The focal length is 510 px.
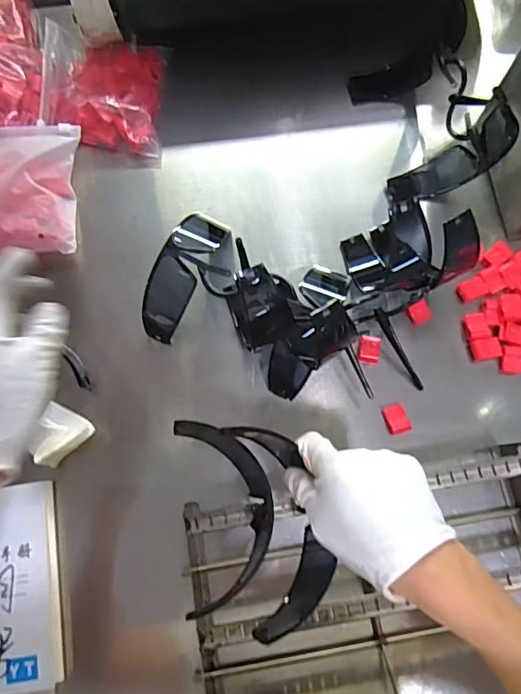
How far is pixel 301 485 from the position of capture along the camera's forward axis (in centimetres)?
36.9

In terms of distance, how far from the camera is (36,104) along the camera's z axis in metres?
0.55

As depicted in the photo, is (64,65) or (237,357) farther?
(64,65)

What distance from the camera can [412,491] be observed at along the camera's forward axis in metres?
0.33

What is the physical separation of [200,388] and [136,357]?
0.241 ft

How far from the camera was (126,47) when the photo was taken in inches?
22.51

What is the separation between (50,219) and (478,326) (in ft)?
1.50

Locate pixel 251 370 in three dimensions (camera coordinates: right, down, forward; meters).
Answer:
(-0.009, 0.024, 0.510)

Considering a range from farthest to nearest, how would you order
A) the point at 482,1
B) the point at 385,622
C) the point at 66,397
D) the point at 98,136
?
1. the point at 482,1
2. the point at 98,136
3. the point at 66,397
4. the point at 385,622

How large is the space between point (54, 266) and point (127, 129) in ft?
0.57

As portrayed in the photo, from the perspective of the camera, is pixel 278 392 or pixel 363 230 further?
pixel 363 230

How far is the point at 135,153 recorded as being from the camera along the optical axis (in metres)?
0.57

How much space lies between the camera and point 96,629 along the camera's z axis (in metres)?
0.59

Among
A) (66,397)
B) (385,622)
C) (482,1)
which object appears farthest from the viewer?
(482,1)

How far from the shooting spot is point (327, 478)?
334mm

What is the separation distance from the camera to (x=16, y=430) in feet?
0.98

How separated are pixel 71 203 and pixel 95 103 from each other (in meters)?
0.11

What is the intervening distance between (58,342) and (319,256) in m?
0.31

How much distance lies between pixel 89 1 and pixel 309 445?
0.48 meters

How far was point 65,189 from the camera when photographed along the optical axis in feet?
1.80

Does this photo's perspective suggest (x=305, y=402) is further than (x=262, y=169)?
No

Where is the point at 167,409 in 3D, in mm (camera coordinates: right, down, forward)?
(-96, 64, 522)

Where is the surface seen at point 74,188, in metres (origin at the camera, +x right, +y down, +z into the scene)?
(-0.207, -0.176, 0.562)
